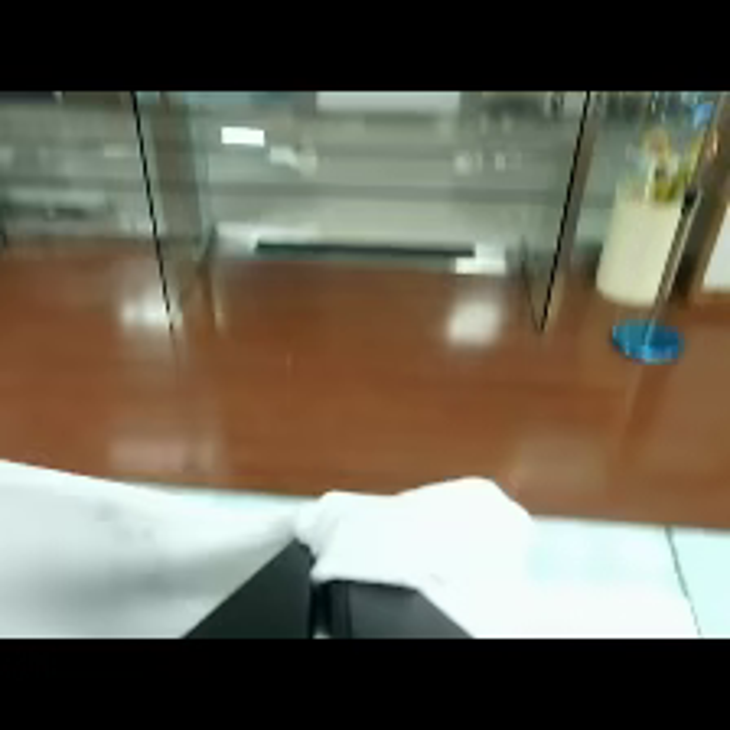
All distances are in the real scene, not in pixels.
line length pixel (x=500, y=190) to pixel (x=594, y=200): 0.5ft
pixel (x=102, y=223) observed depth: 4.6ft
depth at pixel (x=721, y=311): 4.0ft
pixel (x=294, y=223) distance to camera: 4.5ft
real distance pixel (x=480, y=327) to pixel (x=102, y=223): 2.4ft
